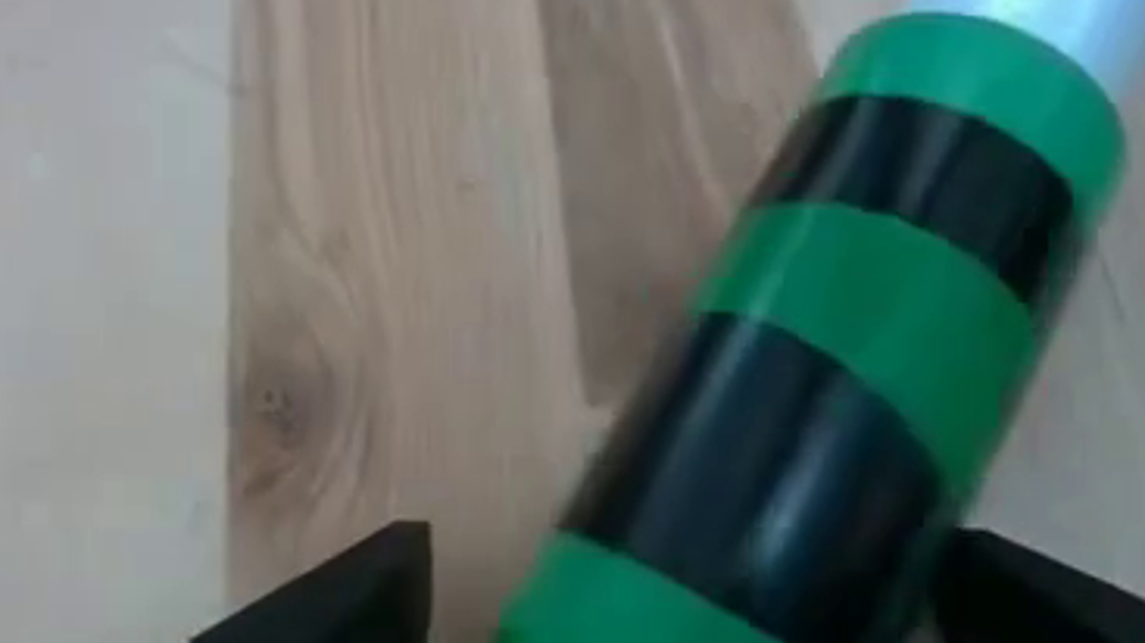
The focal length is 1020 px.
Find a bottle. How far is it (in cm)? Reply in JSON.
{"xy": [712, 610], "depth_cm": 8.6}
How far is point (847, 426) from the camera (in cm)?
9.0
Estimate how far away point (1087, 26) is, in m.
0.104
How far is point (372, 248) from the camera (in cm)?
12.7
